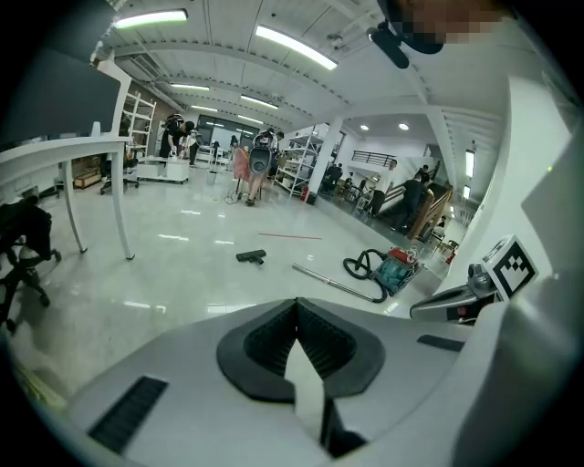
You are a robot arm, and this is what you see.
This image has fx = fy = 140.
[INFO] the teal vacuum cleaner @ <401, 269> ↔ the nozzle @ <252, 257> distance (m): 1.4
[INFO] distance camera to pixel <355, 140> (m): 8.1
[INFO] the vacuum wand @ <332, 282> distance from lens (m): 1.1
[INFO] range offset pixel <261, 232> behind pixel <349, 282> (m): 0.3
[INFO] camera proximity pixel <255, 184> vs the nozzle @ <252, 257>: nozzle @ <252, 257>
